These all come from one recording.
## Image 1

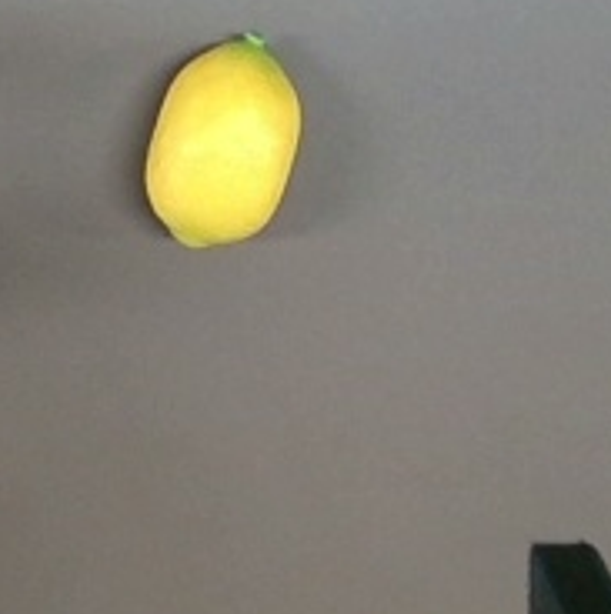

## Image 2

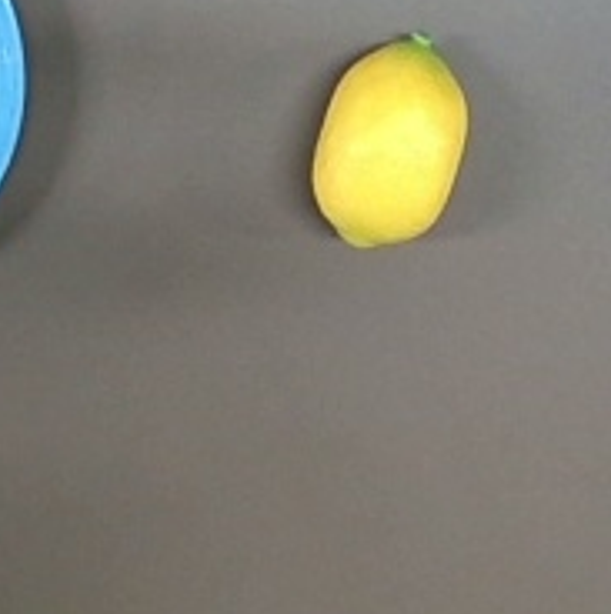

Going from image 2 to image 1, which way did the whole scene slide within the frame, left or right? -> Left
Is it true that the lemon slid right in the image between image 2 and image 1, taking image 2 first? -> No
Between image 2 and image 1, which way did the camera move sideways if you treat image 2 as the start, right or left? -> Right
